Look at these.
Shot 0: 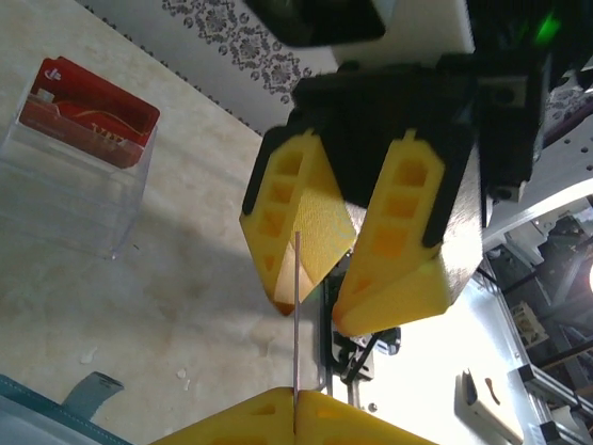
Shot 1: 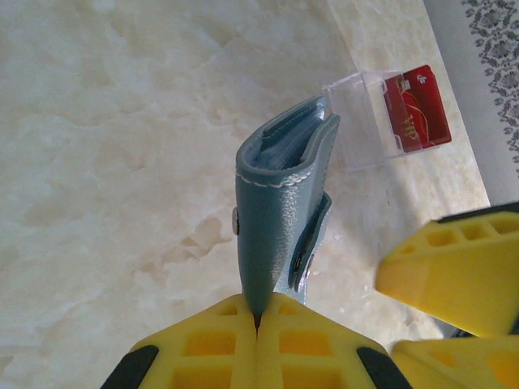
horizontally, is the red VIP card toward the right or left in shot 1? right
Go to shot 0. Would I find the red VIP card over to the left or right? left
